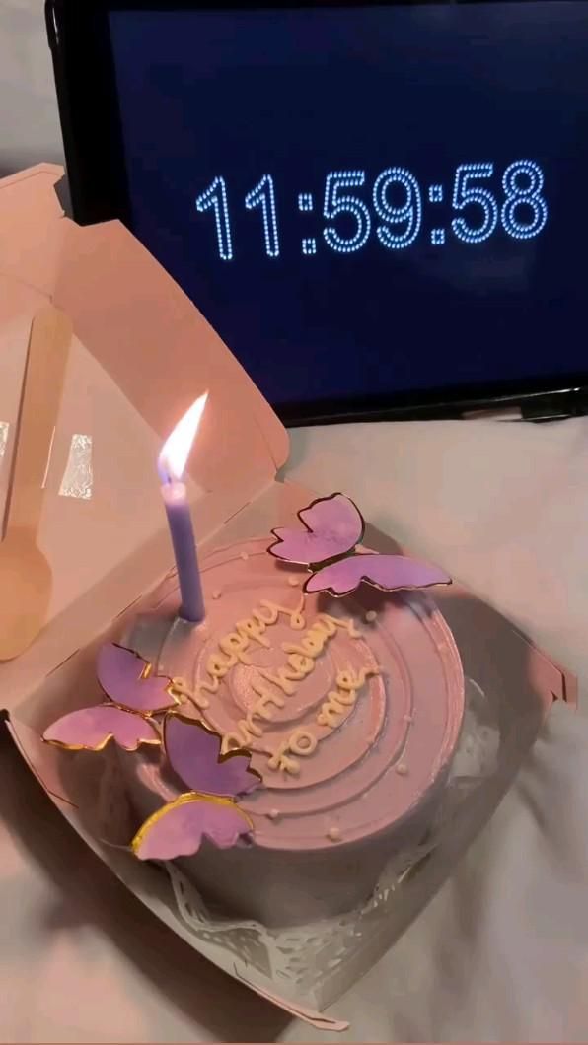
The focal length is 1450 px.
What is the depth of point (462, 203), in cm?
57.6
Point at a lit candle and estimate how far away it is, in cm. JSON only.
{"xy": [181, 509], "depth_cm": 41.4}
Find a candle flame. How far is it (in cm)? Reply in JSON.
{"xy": [180, 442], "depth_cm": 41.6}
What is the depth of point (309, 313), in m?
0.58
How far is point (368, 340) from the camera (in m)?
0.59
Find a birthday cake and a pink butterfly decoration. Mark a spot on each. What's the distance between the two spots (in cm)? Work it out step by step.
Birthday cake: at (282, 720), depth ≈ 42.2 cm
Pink butterfly decoration: at (345, 554), depth ≈ 46.1 cm
Difference across the image ≈ 5.1 cm
Depth difference = 46.1 − 42.2 = 3.9 cm
Total distance = √(difference across the image² + depth difference²) = √(5.1² + 3.9²) = 6.4 cm
